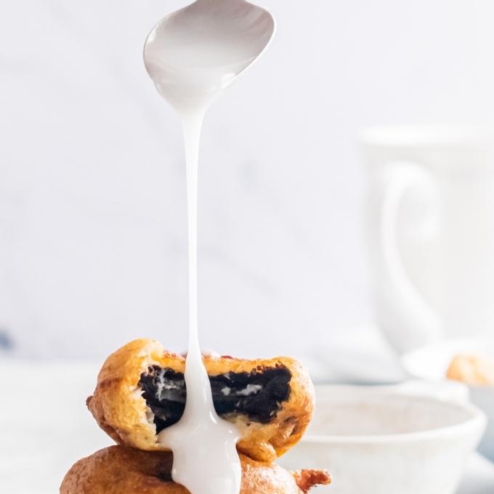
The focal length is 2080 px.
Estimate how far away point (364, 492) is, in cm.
75.7
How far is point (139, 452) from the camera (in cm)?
57.4
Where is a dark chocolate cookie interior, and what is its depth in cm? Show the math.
Location: (224, 394)
Edges: (143, 396), (288, 391)
Apparent size = √((288 - 143)² + (396 - 391)²) = 145 px
Physical size ≈ 4.0 cm
Distance = focal length · physical size / apparent size = 2080 · 4.0 / 145 = 57.4 cm
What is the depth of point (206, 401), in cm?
56.9
